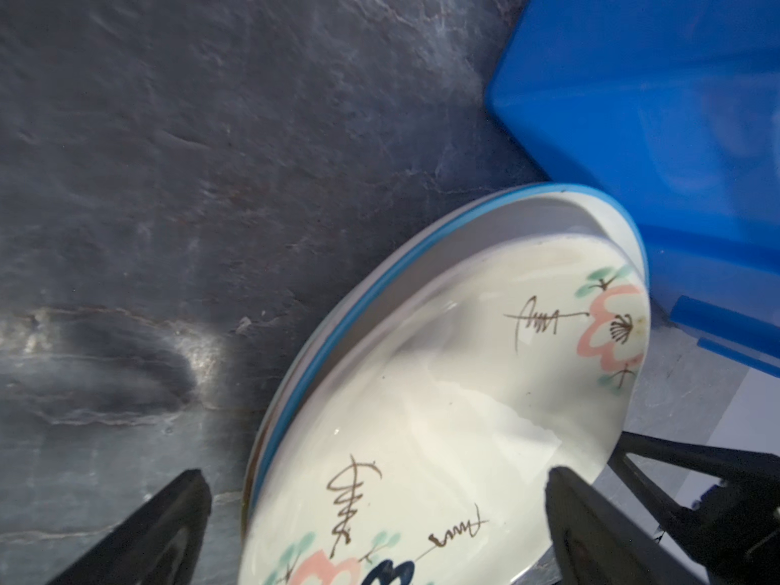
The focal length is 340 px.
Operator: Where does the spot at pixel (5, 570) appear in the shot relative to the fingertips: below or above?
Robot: below
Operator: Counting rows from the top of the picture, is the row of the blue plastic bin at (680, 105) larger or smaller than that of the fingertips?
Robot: smaller
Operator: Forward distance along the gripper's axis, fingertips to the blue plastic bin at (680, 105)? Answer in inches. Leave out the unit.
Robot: 1.1
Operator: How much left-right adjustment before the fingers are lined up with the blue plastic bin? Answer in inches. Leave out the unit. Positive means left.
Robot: -2.9
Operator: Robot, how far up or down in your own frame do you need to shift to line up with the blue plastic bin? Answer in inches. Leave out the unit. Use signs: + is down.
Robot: -3.5
